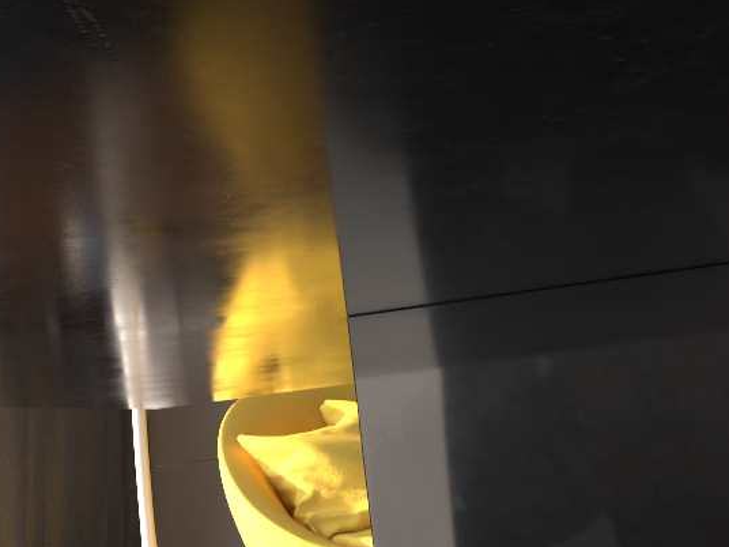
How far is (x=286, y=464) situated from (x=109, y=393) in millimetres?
2805

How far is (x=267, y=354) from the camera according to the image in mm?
756

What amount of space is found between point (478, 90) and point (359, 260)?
20 cm

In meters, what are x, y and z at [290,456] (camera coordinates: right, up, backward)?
(-0.23, -0.57, -3.70)

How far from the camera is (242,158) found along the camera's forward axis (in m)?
0.27

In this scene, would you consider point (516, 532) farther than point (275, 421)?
No

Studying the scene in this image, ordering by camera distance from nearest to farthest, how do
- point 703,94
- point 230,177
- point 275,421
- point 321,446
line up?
point 703,94 → point 230,177 → point 321,446 → point 275,421

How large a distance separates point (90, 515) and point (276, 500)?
6.41ft

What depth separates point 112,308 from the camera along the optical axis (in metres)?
0.47

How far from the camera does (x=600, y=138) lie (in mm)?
284

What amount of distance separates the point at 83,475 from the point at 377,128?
17.5 ft

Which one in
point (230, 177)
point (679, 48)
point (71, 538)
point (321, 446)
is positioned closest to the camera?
point (679, 48)

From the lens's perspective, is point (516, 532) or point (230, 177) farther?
point (516, 532)

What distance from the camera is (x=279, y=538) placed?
3.40 metres

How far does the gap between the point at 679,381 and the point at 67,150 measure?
1.25ft

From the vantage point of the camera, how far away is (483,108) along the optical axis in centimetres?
25

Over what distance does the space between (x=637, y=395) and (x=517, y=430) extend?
0.06 meters

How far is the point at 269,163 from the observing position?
27cm

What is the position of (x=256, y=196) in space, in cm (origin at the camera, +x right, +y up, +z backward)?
(-3, 2, -31)

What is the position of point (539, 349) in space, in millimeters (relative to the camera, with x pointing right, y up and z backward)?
(84, -36, -573)

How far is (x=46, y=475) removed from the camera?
198 inches

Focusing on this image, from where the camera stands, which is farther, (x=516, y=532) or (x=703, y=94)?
(x=516, y=532)

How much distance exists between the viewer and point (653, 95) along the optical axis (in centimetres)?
25
